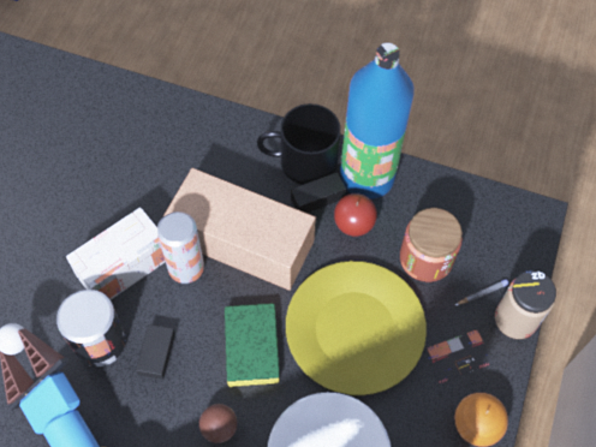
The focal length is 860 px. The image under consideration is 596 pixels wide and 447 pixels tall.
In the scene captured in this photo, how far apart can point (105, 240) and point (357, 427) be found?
0.44 metres

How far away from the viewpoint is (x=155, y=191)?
4.446 feet

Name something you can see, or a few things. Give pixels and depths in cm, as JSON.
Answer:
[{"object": "sponge", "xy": [251, 345], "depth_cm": 121.6}, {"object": "bottle", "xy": [376, 124], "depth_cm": 116.7}, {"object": "jar", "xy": [525, 304], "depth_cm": 115.4}]

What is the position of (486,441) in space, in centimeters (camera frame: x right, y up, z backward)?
(24.8, -28.8, -113.9)

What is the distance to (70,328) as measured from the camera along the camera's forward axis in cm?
113.5

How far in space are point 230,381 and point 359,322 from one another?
207 millimetres

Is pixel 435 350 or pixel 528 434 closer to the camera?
pixel 435 350

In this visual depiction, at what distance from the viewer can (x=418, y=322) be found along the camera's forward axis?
1245mm

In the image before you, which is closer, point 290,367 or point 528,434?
point 290,367

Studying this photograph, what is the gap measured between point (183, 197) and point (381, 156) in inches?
11.58

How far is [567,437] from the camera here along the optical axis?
1.72 metres

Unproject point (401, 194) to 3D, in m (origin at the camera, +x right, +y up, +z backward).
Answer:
(0.165, 0.047, -1.359)

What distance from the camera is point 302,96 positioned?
228.9 cm

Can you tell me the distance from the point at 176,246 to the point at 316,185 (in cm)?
26.4

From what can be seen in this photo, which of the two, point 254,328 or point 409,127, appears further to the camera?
point 409,127

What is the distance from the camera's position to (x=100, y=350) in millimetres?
1169

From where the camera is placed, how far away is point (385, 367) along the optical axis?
48.05 inches

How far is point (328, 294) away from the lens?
50.09 inches
